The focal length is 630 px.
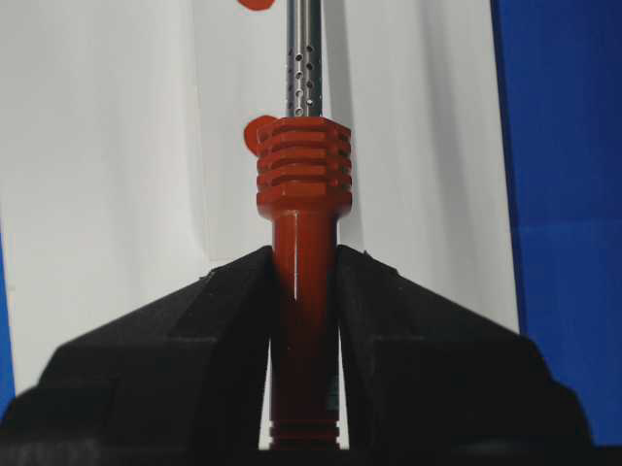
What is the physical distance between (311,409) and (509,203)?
19.4cm

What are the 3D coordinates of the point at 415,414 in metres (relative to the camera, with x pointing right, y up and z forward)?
(0.012, -0.019, 0.068)

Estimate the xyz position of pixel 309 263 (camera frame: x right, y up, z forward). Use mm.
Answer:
(1, -5, 149)

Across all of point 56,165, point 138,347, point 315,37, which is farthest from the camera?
point 56,165

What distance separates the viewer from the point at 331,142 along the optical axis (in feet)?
0.504

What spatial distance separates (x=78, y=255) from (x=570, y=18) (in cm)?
25.4

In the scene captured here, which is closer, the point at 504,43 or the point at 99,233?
the point at 99,233

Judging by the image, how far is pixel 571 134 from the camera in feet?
1.008

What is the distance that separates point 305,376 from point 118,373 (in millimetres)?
75

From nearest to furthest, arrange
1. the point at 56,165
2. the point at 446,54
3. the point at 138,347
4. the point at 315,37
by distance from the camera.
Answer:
the point at 138,347, the point at 315,37, the point at 56,165, the point at 446,54

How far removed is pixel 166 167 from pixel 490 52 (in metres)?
0.158

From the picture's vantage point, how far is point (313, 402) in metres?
0.143

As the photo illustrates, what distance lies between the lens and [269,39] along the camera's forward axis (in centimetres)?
27.3

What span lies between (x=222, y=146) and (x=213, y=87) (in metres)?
0.025

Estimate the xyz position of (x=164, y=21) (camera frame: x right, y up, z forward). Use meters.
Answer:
(-0.061, 0.094, 0.270)

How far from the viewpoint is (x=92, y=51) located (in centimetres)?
26.5

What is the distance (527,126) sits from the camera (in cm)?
30.3

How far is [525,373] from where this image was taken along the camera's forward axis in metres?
0.074

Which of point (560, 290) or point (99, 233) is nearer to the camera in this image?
point (99, 233)

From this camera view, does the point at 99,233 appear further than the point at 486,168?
No

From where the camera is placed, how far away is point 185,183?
0.270m

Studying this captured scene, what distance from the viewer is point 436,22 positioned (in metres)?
0.290

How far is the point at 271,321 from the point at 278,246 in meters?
0.018
